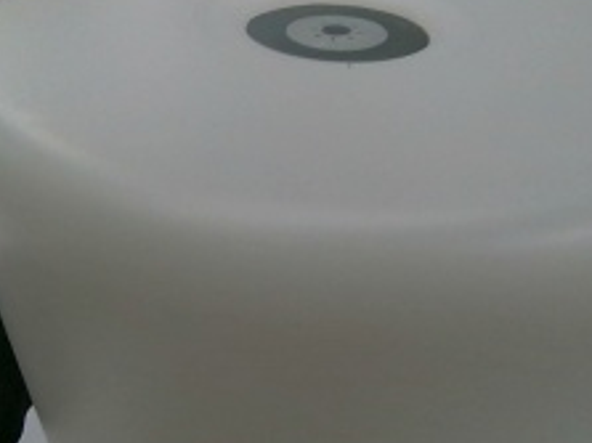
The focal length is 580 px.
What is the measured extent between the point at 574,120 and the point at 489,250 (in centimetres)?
1.8

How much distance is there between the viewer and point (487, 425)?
5.1 centimetres

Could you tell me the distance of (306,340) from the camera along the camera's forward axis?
4.3cm

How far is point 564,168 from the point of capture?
4.8cm

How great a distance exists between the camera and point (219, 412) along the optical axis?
4.8 cm

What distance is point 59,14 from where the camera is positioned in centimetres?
6.3

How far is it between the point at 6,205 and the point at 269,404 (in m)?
0.028

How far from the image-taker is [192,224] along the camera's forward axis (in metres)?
0.041

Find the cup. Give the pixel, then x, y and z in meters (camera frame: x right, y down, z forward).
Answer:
[346,250], at (0.003, 0.002, 0.041)

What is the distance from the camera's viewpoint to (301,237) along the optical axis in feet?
0.135

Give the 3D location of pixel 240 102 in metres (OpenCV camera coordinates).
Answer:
(-0.005, -0.011, 0.052)

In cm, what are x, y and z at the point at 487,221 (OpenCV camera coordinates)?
(1.4, 0.0, 4.3)

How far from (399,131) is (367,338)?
1.8 centimetres

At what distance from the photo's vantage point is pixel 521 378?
0.048 meters

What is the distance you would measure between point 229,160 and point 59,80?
0.065ft
